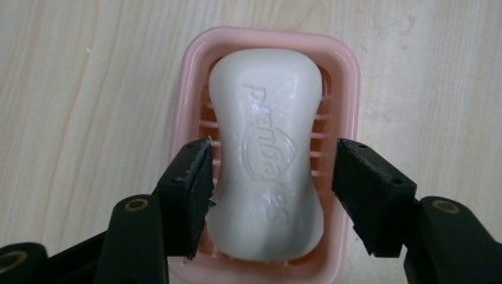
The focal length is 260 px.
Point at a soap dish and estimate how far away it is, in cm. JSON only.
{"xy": [213, 268], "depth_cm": 11.9}
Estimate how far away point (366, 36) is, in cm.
15.2
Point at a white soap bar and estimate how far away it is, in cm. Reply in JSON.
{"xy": [265, 215], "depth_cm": 10.1}
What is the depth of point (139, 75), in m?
0.155
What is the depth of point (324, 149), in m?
0.128
